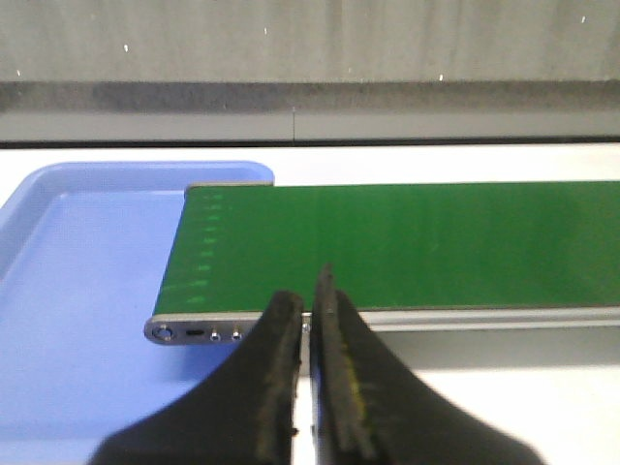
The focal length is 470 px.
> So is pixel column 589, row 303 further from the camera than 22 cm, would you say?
Yes.
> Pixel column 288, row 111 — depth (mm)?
590 mm.
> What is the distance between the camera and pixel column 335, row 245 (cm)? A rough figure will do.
37 cm.
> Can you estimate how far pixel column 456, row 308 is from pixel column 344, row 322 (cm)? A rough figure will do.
25 cm.
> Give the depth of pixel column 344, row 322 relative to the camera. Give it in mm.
97 mm.
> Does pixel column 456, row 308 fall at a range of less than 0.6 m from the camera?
Yes.
